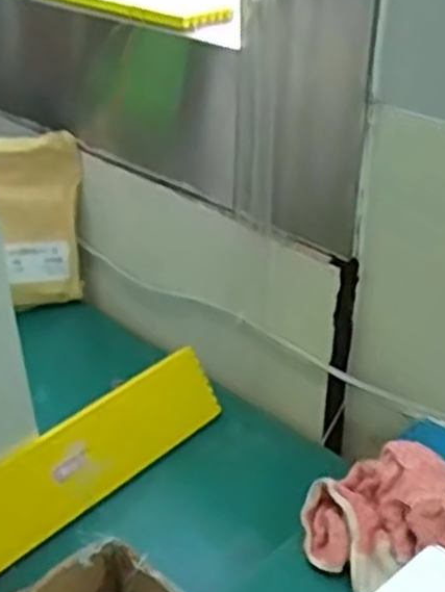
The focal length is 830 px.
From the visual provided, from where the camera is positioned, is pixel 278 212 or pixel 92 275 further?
pixel 92 275

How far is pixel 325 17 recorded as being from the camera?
28.22 inches

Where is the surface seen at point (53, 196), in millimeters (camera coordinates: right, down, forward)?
(-211, -123, 1051)

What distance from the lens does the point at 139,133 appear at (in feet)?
3.692

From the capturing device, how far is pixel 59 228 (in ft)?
3.505

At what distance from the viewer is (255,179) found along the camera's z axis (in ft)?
2.682

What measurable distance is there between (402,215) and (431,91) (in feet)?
0.366

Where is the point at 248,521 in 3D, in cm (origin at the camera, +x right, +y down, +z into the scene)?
(2.7, 23.3, 83.9)

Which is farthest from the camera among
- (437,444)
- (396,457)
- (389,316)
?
(389,316)

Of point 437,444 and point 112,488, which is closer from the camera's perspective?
point 437,444

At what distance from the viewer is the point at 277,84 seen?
770mm

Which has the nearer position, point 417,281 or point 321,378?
point 417,281

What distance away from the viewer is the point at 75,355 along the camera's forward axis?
104.2 cm

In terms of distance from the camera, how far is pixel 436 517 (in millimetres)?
590

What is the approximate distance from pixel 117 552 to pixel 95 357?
1.913 feet

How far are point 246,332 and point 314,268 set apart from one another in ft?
0.514

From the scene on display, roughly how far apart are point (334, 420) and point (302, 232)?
20.0 cm

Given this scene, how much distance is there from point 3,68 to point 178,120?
1.773 feet

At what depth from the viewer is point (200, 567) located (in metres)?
0.808

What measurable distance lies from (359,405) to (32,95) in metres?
1.012

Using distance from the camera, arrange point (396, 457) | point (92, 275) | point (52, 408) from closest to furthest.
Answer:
1. point (396, 457)
2. point (52, 408)
3. point (92, 275)

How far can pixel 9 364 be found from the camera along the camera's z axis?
27.70 inches

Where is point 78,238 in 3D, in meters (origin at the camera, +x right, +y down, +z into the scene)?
(-0.186, -0.073, 1.085)
